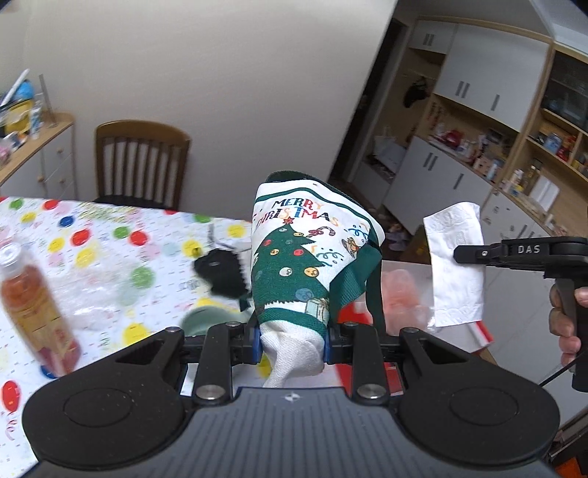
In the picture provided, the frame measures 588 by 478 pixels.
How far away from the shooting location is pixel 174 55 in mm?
828

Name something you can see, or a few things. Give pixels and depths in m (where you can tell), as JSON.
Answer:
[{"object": "dotted cloth", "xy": [110, 239], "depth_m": 0.447}, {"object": "orange bottle", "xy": [37, 305]}]

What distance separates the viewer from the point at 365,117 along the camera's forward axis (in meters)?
2.861

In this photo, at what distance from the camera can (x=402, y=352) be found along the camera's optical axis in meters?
0.091

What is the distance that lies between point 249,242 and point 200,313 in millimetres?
269

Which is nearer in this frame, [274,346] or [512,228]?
[274,346]

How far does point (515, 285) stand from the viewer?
137.0 centimetres

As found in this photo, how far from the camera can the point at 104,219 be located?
0.479 m

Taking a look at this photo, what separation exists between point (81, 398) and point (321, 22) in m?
1.318

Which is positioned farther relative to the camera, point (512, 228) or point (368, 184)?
point (368, 184)

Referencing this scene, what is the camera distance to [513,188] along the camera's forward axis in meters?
1.502

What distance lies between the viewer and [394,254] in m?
2.304

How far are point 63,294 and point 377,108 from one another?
316.9 cm

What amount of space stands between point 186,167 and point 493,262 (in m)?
1.228

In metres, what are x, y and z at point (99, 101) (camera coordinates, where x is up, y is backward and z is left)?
(0.604, -0.822, 0.805)

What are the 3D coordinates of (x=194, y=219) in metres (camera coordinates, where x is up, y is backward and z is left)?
(0.059, -0.582, 0.214)

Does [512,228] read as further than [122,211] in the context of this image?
Yes

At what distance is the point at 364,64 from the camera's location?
1.060 metres
